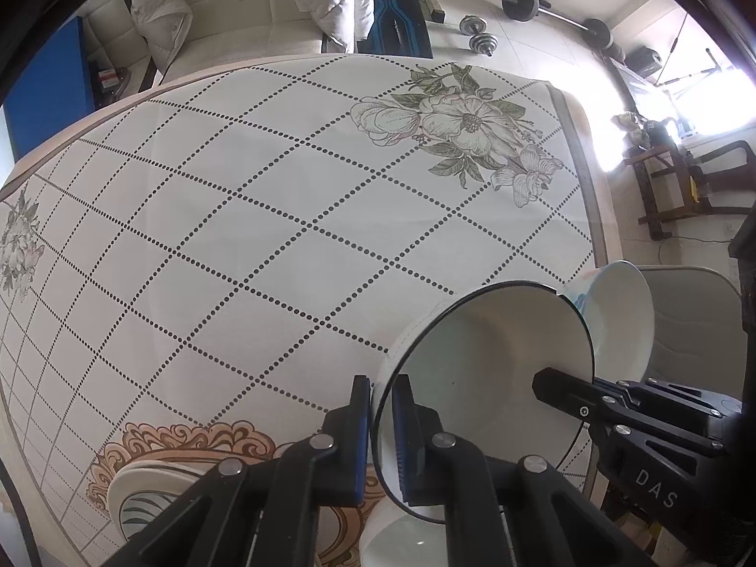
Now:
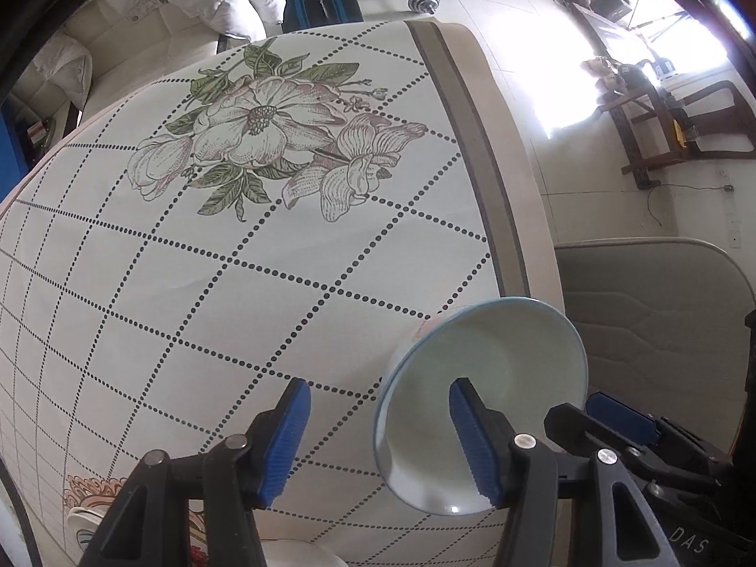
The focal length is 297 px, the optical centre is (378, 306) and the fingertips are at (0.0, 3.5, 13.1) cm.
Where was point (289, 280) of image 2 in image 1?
[493, 237]
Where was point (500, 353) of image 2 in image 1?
[600, 318]
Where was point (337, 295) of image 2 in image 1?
[520, 255]
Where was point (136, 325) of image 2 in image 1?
[347, 243]
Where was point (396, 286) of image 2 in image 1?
[549, 258]
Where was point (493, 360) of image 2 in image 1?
[596, 318]
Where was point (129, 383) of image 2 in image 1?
[320, 300]
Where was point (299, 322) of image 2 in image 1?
[497, 268]
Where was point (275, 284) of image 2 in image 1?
[484, 238]
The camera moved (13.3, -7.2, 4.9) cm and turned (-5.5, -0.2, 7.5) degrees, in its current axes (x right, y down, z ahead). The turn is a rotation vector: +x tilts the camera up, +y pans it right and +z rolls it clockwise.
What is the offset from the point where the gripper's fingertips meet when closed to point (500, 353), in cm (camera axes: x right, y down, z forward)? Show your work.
Same point in image 1: (600, 318)
Lens distortion: too large to triangulate
Depth by eye ≈ 17.4 cm
Right of the camera ≈ 7.7 cm
Down from the camera ≈ 3.0 cm
From the fingertips = (right, down, depth) − fingertips = (7.7, 3.0, 17.4) − (0.0, 3.5, 13.1) = (7.7, -0.5, 4.3) cm
Is that point where the fingertips would close? no
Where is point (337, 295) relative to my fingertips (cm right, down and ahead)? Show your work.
Same point in image 1: (520, 255)
Lens distortion: too large to triangulate
Depth by eye ≈ 16.8 cm
Right of the camera = (x − centre x) × depth / focal length = (337 − 378) × 16.8 / 297 = -2.3 cm
Down from the camera = (y − centre y) × depth / focal length = (295 − 306) × 16.8 / 297 = -0.6 cm
From the fingertips = (right, down, depth) − fingertips = (-2.3, -0.6, 16.8) − (0.0, 3.5, 13.1) = (-2.3, -4.1, 3.7) cm
Is that point where the fingertips would close? no
